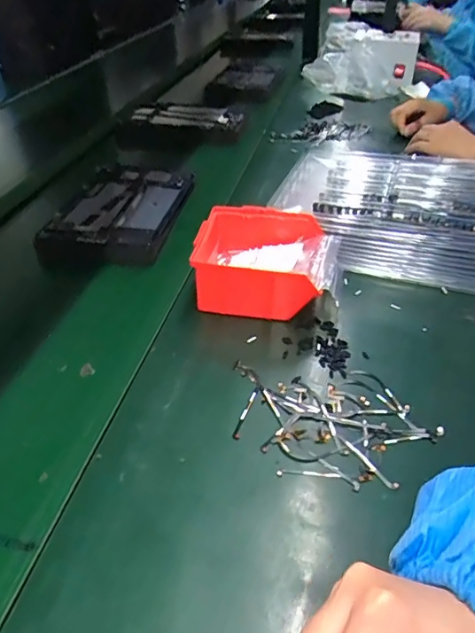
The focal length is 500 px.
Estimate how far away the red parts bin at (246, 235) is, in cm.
54.7
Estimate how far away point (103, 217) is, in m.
0.675
